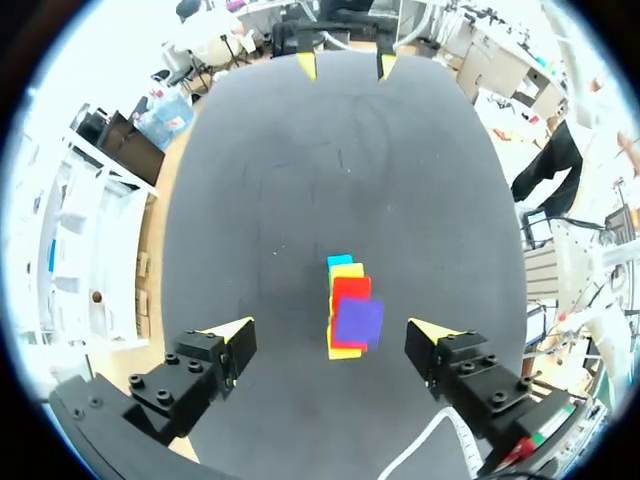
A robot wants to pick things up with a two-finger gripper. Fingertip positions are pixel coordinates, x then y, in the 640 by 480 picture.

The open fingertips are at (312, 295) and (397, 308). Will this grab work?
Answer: Yes

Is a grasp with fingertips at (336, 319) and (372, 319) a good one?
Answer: No

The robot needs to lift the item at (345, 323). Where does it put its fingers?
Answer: [[320, 311], [388, 312]]

